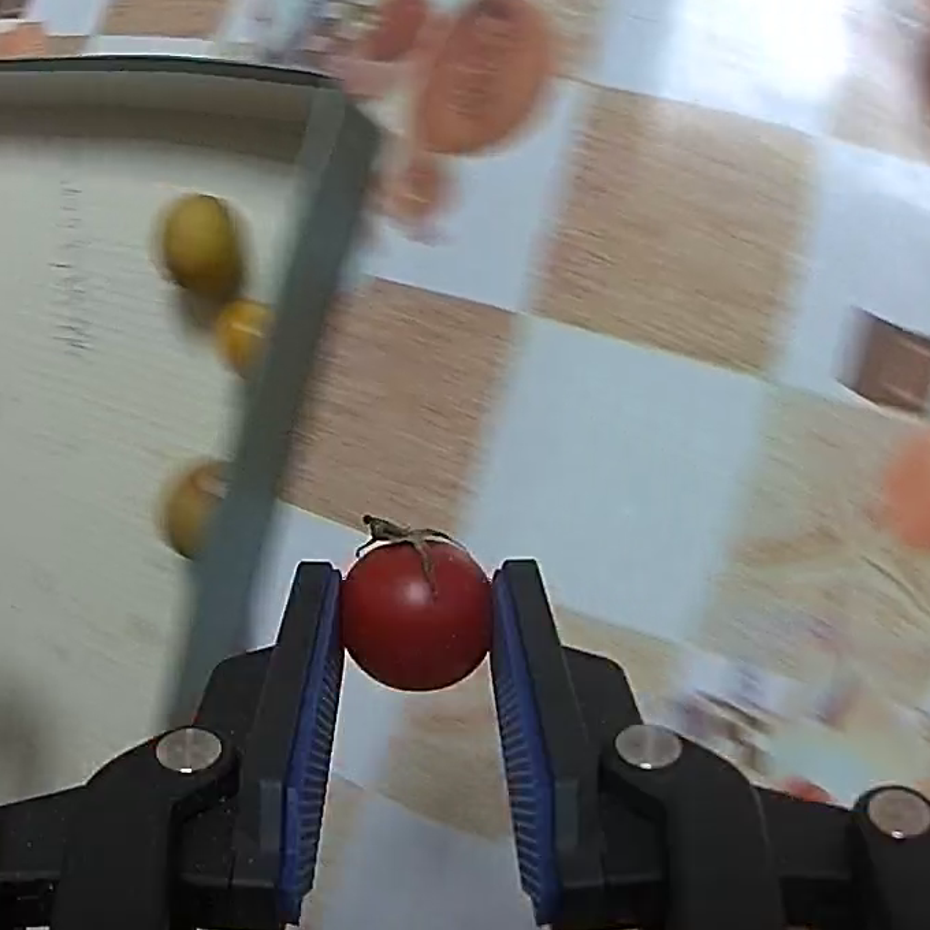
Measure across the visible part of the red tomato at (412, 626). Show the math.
Physical size ≈ 2.4 cm
Edges: (397, 691), (437, 530)
Size in pixels = √((437 − 397)² + (691 − 530)²) = 166 px
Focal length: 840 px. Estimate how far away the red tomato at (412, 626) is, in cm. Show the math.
Depth = focal length × physical size / size in pixels = 840 × 2.4 / 166 = 12.1 cm
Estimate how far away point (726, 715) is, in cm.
17.9
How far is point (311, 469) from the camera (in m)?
0.225
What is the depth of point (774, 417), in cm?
18.6
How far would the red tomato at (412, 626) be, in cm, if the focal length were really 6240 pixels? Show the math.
Depth = focal length × physical size / size in pixels = 6240 × 2.4 / 166 = 90.2 cm
